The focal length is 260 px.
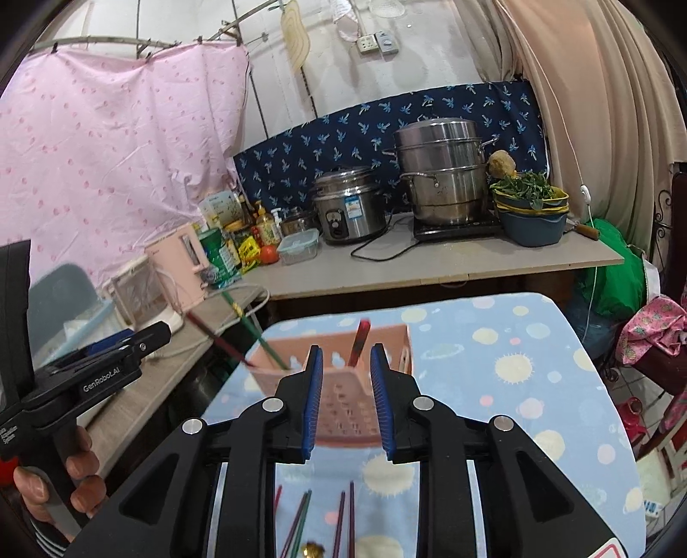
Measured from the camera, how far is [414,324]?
0.51 meters

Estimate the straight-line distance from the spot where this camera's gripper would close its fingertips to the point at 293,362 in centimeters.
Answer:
22.4

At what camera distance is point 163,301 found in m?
0.69

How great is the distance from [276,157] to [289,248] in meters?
0.55

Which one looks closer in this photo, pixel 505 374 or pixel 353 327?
pixel 505 374

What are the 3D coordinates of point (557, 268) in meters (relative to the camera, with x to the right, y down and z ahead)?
(0.511, -0.047, 0.488)

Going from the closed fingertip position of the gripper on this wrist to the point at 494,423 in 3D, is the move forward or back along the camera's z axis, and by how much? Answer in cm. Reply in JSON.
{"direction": "back", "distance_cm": 6.6}

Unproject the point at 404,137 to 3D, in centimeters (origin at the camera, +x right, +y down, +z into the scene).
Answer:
(17.4, -44.8, 68.6)

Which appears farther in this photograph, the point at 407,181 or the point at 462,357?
the point at 407,181

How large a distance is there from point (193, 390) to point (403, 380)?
2.323 ft

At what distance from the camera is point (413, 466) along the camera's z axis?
0.833ft

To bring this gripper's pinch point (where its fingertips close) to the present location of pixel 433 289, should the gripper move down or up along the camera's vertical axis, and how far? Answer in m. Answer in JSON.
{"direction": "up", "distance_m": 0.034}

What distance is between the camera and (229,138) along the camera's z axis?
1064 millimetres

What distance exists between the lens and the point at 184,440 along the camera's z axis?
5.6cm

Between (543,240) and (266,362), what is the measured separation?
717mm

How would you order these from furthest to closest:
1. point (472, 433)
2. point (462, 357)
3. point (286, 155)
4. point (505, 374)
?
point (286, 155) → point (462, 357) → point (505, 374) → point (472, 433)

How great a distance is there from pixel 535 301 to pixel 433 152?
47.3 cm

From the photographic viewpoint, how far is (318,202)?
0.91 metres

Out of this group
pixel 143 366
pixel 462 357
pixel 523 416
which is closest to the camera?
pixel 523 416

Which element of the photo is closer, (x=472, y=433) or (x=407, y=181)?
(x=472, y=433)

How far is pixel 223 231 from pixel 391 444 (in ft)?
3.68

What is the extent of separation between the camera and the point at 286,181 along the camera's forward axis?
3.877 feet

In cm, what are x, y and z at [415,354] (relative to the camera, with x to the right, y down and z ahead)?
(11.8, 11.2, 42.8)

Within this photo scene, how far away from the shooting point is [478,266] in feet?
1.89

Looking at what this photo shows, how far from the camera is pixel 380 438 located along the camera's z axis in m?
0.29

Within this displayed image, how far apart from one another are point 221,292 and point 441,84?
1225mm

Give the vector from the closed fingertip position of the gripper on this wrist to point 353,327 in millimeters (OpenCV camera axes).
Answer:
(16, 45, 427)
